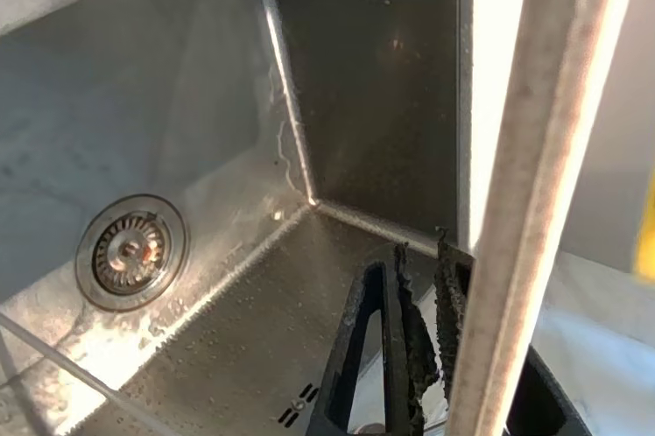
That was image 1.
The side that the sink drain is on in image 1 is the left.
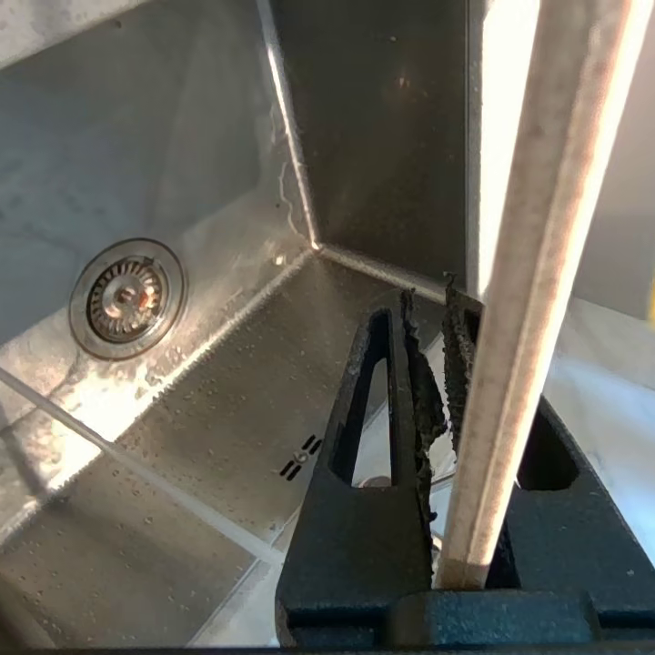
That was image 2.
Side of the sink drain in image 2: left.
